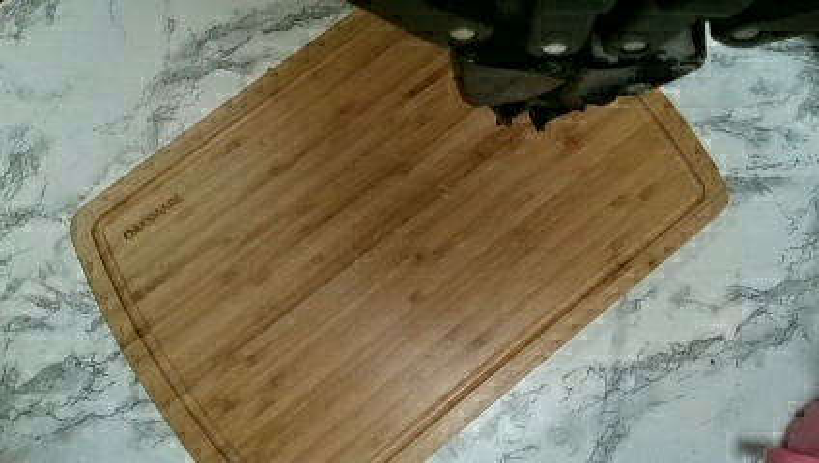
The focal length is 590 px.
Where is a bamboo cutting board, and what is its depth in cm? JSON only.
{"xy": [387, 251], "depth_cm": 42.4}
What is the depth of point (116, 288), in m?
0.429
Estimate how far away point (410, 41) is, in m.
0.461
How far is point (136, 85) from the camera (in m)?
0.479
